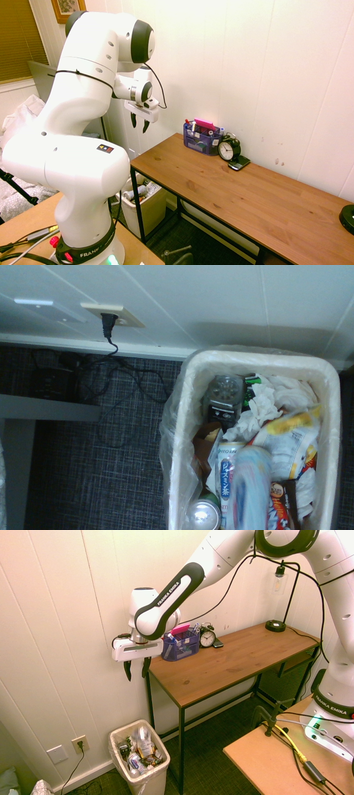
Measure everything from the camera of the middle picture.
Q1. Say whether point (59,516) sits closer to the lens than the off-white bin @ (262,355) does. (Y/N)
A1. N

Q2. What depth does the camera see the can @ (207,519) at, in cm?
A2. I'd say 69.0 cm.

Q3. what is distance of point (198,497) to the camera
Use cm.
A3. It's about 72.0 cm away.

